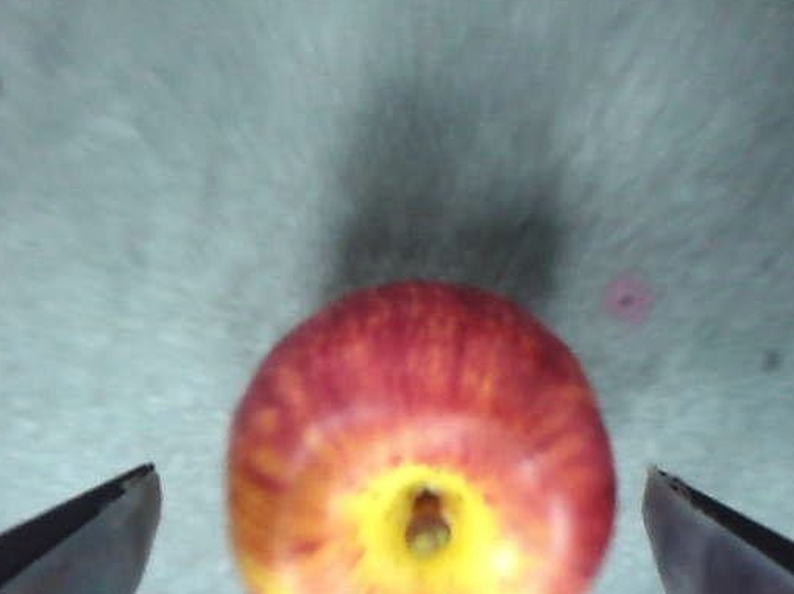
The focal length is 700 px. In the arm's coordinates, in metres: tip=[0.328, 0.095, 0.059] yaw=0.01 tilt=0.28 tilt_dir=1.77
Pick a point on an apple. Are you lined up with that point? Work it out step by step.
Apple: at (421, 476)
Where the gripper would land: (417, 484)
Error right in the picture ≈ 0.001 m
Error up in the picture ≈ 0.008 m
Picture right, in the arm's axes = (cos(yaw), sin(yaw)) = (cos(0.01), sin(0.01)) = (1.000, 0.010)
Picture up, in the arm's axes = (-sin(yaw), cos(yaw)) = (-0.010, 1.000)
Move = error right * picture right + error up * picture up = 0.001 * (1.000, 0.010) + 0.008 * (-0.010, 1.000) = (0.001, 0.008) m
Goal = tip + move = (0.328, 0.095) + (0.001, 0.008) = (0.329, 0.103) m
Length of the move = sqrt(0.001^2 + 0.008^2) = 0.008 m
Lined up (within 0.02 m)? 0.008 < 0.02, so yes
